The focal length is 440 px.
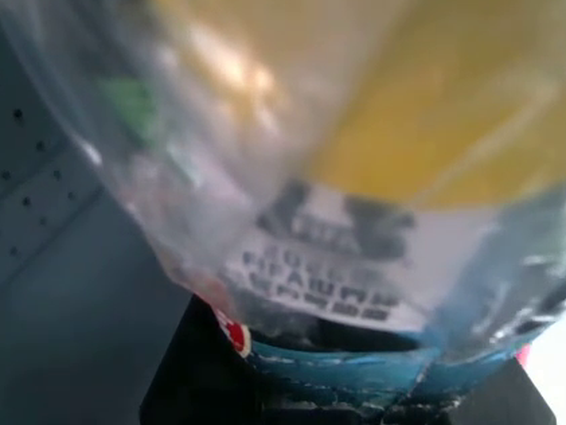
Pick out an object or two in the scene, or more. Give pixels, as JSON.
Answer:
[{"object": "can", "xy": [394, 179]}]

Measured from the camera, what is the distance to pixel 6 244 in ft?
0.87

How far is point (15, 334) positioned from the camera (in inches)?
11.02

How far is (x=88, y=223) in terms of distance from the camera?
12.48 inches

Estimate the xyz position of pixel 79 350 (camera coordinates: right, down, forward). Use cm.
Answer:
(-12.7, 8.6, 27.3)

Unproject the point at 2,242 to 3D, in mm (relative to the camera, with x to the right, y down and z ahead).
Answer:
(-168, 18, 263)

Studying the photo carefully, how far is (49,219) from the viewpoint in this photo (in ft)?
0.95

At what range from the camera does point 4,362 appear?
274 millimetres

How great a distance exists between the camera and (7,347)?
0.28 metres

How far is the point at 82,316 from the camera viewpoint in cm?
28.8

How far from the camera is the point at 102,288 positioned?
301 mm

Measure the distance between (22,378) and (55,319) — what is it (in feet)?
0.13
